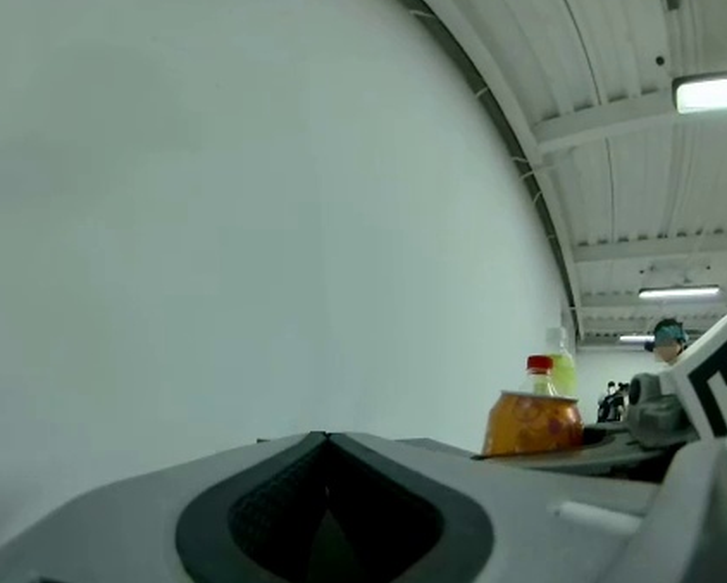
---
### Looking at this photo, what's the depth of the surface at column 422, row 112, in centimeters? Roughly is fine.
Looks like 77cm.

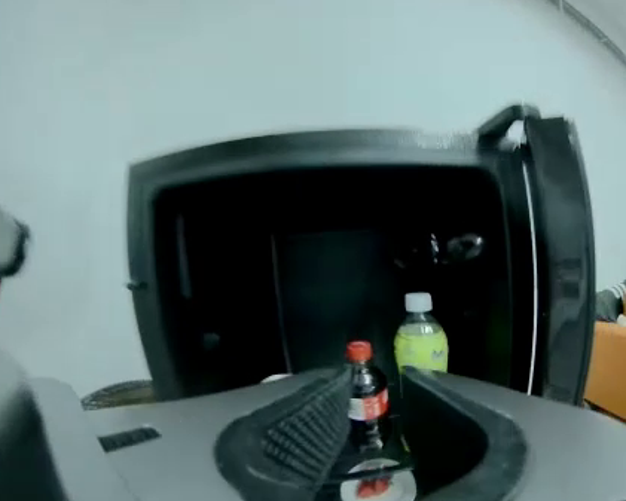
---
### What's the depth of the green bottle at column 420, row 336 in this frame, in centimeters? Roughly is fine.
The camera is 21cm from the green bottle at column 420, row 336.

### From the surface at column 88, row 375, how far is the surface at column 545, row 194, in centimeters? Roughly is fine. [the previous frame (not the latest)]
Best guess: 260cm.

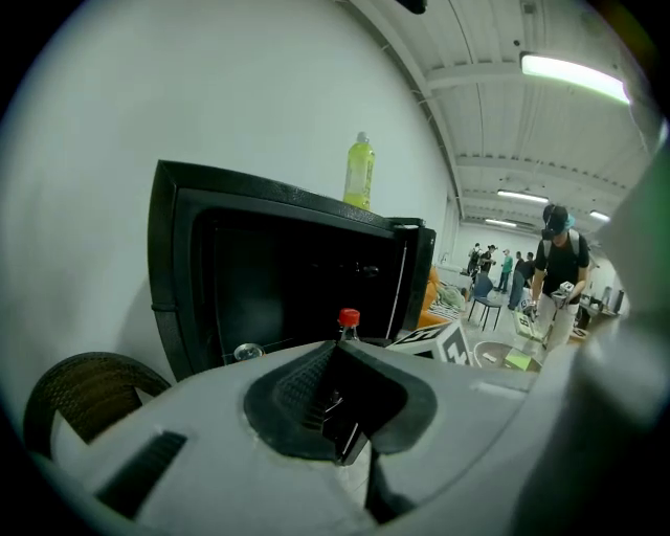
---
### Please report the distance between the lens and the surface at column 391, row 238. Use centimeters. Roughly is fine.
28cm.

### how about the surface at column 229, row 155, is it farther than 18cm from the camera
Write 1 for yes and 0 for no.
1

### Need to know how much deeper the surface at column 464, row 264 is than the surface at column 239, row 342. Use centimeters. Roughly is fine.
Something like 459cm.

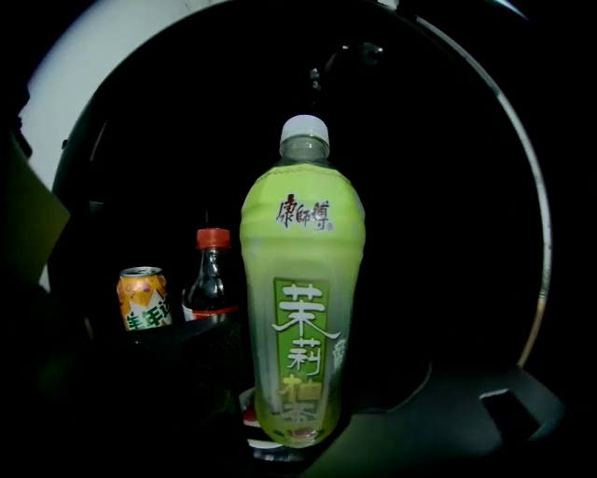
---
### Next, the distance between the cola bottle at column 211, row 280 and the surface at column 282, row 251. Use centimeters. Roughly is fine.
About 7cm, straight-line.

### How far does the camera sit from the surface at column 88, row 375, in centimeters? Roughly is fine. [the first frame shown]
Its depth is about 18cm.

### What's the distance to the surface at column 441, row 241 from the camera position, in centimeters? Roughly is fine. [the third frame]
It's 291cm away.

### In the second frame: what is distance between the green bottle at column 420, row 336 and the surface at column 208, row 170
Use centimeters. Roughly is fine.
Looks like 26cm.

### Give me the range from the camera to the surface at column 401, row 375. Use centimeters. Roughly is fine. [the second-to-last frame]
6cm from the camera.

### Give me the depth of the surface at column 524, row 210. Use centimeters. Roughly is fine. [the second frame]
About 14cm.

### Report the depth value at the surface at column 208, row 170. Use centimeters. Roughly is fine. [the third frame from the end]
About 18cm from the camera.

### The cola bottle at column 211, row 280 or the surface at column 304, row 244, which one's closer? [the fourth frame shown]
That's the surface at column 304, row 244.

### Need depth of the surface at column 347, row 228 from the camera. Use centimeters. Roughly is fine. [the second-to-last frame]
Approximately 20cm.

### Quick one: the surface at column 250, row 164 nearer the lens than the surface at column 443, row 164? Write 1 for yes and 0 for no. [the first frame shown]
1

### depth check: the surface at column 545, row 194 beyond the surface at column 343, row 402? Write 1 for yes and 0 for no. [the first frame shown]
1

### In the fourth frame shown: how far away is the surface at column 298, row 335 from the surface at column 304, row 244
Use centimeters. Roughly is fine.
Straight line: 4cm.

